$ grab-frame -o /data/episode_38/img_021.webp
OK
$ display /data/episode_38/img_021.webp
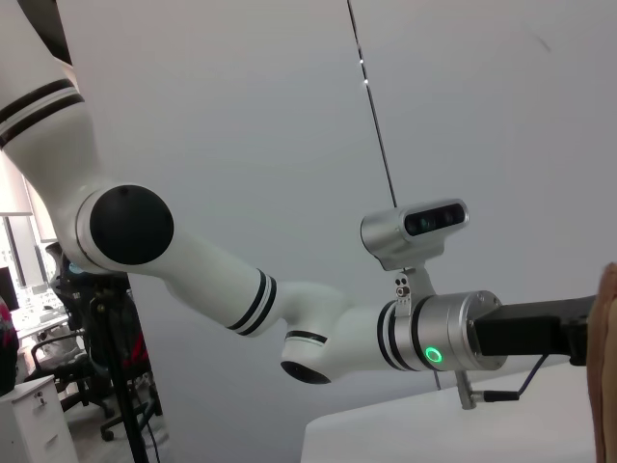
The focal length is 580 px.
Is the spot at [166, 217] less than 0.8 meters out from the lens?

Yes.

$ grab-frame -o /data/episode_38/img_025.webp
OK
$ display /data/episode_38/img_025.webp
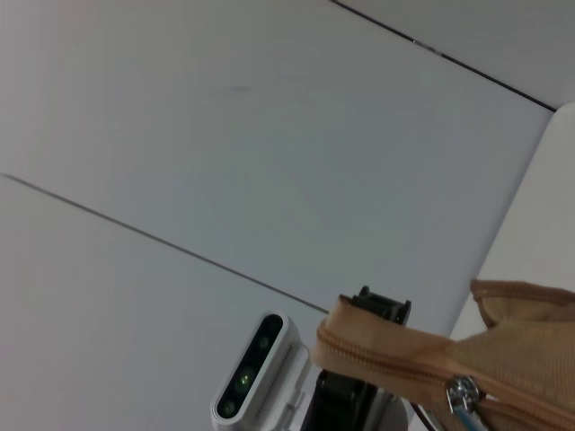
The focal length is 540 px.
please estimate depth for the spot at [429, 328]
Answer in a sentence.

The camera sees the spot at [429, 328] at a depth of 0.809 meters.

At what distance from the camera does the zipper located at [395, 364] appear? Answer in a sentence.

The distance between the lens and the zipper located at [395, 364] is 0.215 meters.

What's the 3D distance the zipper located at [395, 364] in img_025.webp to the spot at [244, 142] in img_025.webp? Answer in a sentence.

The estimated distance from the spot at [244, 142] in img_025.webp to the zipper located at [395, 364] in img_025.webp is 0.583 meters.

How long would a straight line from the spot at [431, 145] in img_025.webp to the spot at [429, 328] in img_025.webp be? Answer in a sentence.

The spot at [431, 145] in img_025.webp and the spot at [429, 328] in img_025.webp sit about 0.270 meters from each other.

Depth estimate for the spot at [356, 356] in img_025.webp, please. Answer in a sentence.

The distance from the camera to the spot at [356, 356] in img_025.webp is 0.216 meters.

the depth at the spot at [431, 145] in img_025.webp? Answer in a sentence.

The camera depth at the spot at [431, 145] in img_025.webp is 0.791 meters.

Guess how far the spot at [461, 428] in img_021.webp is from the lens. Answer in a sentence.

Relative to the camera, the spot at [461, 428] in img_021.webp sits at a depth of 0.672 meters.

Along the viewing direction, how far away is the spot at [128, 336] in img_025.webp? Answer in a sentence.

The range from the camera to the spot at [128, 336] in img_025.webp is 0.767 meters.

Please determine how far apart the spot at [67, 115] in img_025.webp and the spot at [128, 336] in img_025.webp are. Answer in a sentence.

The estimated distance from the spot at [128, 336] in img_025.webp to the spot at [67, 115] in img_025.webp is 0.314 meters.

